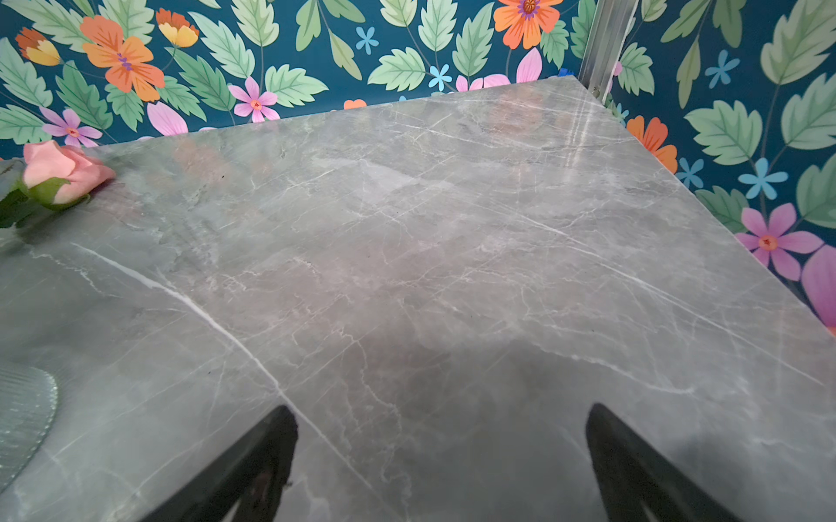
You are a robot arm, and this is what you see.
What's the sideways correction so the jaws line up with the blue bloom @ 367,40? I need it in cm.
Something like 8 centimetres to the left.

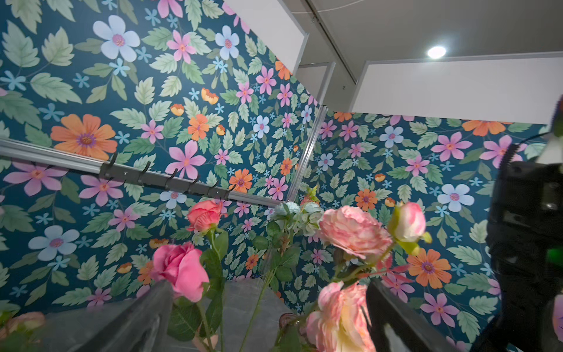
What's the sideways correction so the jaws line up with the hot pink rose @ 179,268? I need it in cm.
Something like 9 centimetres to the left.

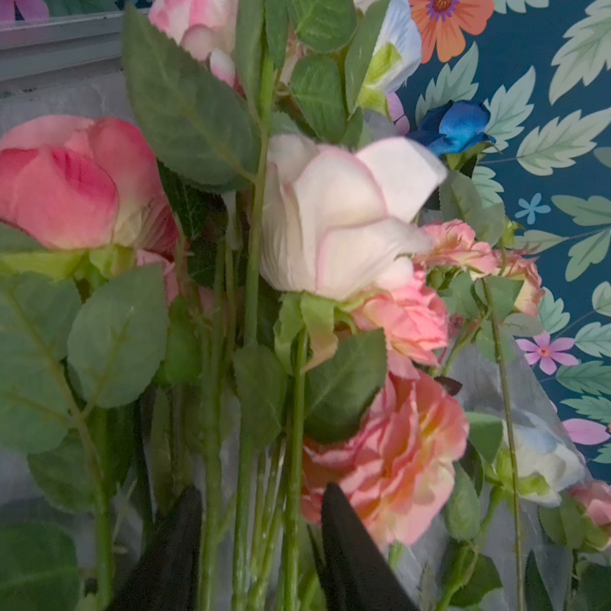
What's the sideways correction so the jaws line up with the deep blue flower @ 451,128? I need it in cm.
Something like 16 centimetres to the right.

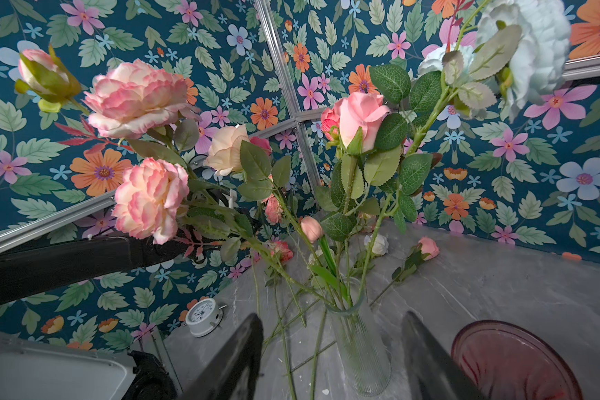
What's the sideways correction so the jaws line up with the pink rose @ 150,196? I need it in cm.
Something like 14 centimetres to the left.

